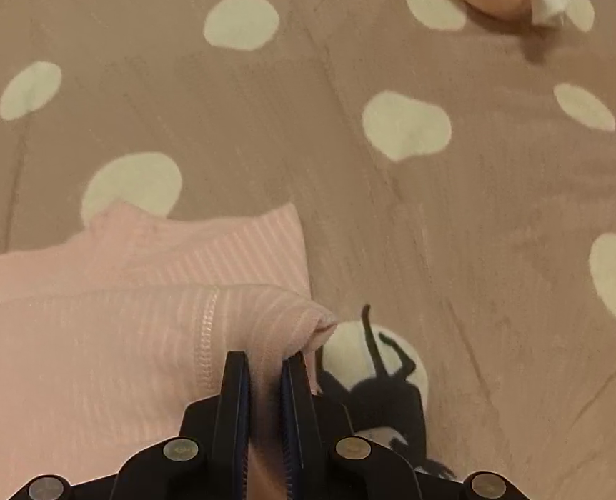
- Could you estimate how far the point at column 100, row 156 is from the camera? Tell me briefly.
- The depth is 28.0 cm.
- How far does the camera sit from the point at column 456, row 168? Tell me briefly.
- 27.9 cm from the camera.
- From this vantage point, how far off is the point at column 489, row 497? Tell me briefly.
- Maybe 6.4 cm.
